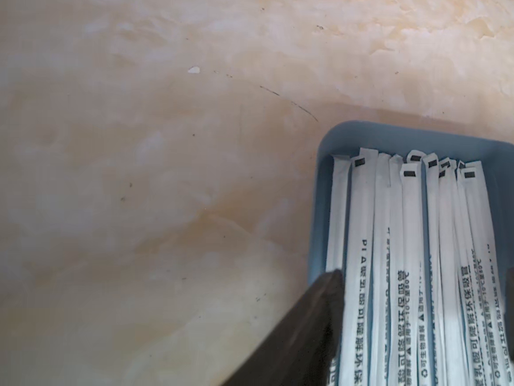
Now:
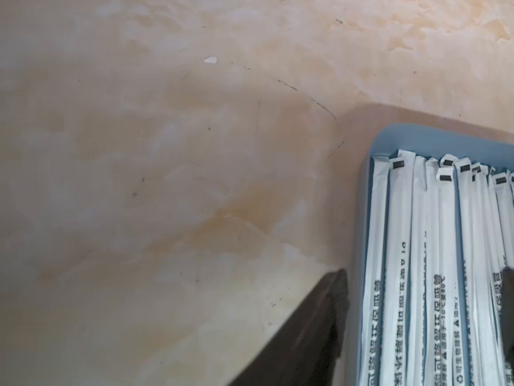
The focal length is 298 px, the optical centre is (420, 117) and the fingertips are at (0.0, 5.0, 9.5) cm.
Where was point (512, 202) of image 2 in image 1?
[481, 196]
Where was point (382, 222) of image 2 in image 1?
[342, 221]
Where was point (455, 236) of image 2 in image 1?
[421, 232]
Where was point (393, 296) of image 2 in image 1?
[353, 293]
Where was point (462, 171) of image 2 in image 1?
[430, 167]
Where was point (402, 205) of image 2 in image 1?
[363, 202]
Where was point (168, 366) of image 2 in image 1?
[158, 359]
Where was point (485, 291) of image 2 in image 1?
[452, 286]
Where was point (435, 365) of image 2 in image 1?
[399, 361]
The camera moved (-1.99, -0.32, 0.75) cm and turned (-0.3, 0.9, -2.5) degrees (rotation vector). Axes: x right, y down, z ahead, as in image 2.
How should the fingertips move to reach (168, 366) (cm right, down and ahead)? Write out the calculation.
Match in image 1: (158, 359)
Lens distortion: small
With the camera's turn undone = (158, 359) rotated by (0.3, -0.9, 2.5) degrees = (140, 348)
Disparity in x = 140 - 168 = -28 px
Pixels from centre = 140 - 420 = -280 px
Depth = (focal length · move right - pixels from centre · move ahead) / disparity = (298 · (-1.99) - (-280) · 0.75) / (-28) = (-593.02 - (-210)) / (-28) = -383.02 / (-28) = 13.7 cm
Right of the camera ≈ -11.6 cm
Down from the camera ≈ 10.7 cm
From the fingertips = (right, down, depth) - fingertips = (-11.6, 10.7, 13.7) - (0.0, 5.0, 9.5) = (-11.6, 5.7, 4.2) cm
Would closing now pinch that exact spot? no
